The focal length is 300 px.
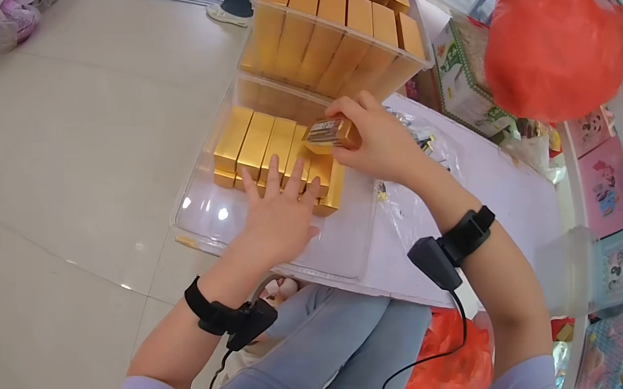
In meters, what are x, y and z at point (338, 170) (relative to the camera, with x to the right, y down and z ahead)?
(0.047, -0.041, 0.512)

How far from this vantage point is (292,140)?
456 millimetres

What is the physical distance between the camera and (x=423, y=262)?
31.0cm

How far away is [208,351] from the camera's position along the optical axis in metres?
0.29

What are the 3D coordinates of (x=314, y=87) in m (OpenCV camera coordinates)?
(0.008, -0.167, 0.447)

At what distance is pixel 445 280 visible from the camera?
0.30 meters

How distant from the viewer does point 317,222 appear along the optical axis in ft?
1.75

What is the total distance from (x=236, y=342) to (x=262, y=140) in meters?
0.29

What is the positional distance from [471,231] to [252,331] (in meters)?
0.26

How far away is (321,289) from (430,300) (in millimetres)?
240

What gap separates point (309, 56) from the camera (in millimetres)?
375

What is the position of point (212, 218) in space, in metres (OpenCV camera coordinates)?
(-0.165, 0.042, 0.479)

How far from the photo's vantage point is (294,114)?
0.51m

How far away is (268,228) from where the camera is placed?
318 millimetres

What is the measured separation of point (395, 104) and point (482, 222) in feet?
1.48

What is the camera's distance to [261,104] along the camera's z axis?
1.635 feet

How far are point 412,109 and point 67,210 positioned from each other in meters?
1.09
